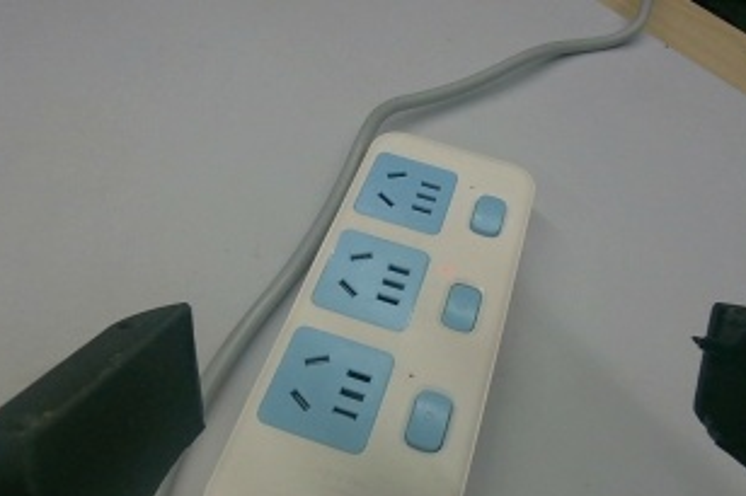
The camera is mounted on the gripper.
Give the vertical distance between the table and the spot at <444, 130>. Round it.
Its height is 0.00 m.
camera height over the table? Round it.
The camera is at 0.19 m.
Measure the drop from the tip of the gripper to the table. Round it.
The tips are 0.09 m up.
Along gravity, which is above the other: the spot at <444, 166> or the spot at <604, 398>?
The spot at <444, 166> is higher.
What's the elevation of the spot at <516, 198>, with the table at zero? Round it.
It's 0.03 m up.
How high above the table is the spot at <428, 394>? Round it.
Its height is 0.03 m.
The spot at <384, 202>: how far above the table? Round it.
Its height is 0.03 m.
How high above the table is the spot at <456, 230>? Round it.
Its height is 0.03 m.
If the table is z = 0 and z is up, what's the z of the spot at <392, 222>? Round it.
Its height is 0.03 m.
